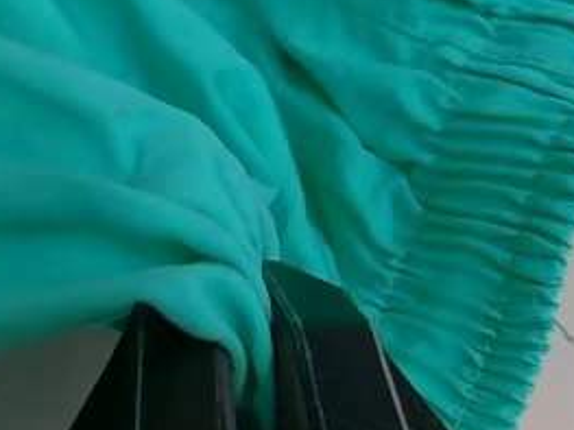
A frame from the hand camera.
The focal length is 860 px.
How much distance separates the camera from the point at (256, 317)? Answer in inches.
2.9 in from the camera.
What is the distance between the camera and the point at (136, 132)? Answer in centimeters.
Roughly 9.0 cm from the viewpoint.
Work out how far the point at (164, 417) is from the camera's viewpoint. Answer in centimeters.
Depth: 6.5 cm.
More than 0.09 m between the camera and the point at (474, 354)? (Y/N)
Y
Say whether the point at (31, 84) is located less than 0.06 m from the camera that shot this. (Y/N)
N
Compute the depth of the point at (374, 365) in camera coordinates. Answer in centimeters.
About 7.1 cm.
